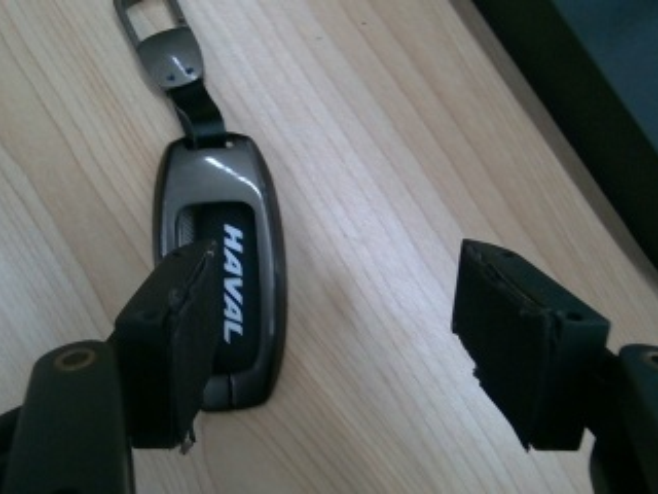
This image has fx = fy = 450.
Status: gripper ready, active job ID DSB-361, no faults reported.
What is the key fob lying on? A light wooden surface
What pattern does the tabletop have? Wood grain
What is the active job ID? DSB-361
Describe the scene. A car key fob in a shiny grey and black case, with a strap and metal clip, lies on a light wooden surface. Two black gripper fingers reach in from the lower left and right, with the left one partly covering the fob. A dark object fills the upper right corner.
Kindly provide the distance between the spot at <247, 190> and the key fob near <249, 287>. 1.2 in
